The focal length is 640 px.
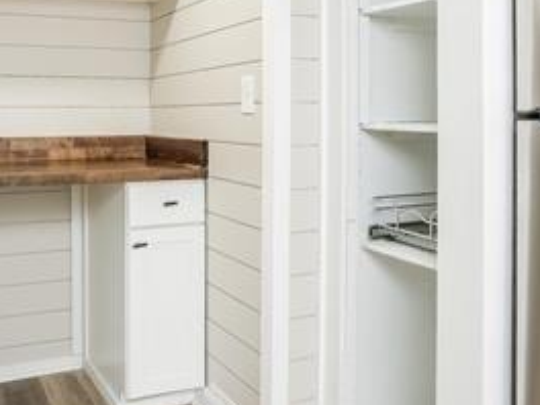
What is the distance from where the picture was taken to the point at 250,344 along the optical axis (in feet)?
7.40

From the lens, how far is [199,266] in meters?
2.49

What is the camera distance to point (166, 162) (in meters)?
2.72

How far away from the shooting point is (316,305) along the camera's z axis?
2.21 meters

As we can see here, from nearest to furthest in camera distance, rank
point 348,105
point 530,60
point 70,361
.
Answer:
1. point 530,60
2. point 348,105
3. point 70,361

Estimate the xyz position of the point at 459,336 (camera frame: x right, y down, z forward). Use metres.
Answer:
(0.44, 0.31, 1.68)

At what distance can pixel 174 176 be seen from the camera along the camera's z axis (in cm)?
237

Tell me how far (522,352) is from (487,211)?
0.31 meters

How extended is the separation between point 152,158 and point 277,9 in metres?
1.14

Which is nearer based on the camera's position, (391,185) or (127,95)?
(391,185)

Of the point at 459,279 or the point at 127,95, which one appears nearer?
the point at 459,279

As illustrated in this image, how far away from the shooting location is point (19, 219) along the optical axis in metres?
2.70

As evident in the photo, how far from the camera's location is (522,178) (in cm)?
154

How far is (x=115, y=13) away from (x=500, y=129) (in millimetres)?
1898

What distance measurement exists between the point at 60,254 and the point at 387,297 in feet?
4.85

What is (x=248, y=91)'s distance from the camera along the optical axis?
83.9 inches

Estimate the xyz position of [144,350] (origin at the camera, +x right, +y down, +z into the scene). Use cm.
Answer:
(-48, 55, 242)

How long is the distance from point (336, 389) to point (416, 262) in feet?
1.83

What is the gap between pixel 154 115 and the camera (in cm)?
293

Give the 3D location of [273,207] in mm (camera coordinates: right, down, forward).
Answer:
(-1, 9, 2075)

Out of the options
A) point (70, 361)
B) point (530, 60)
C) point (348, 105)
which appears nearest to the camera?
point (530, 60)

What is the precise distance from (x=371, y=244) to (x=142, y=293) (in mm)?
866
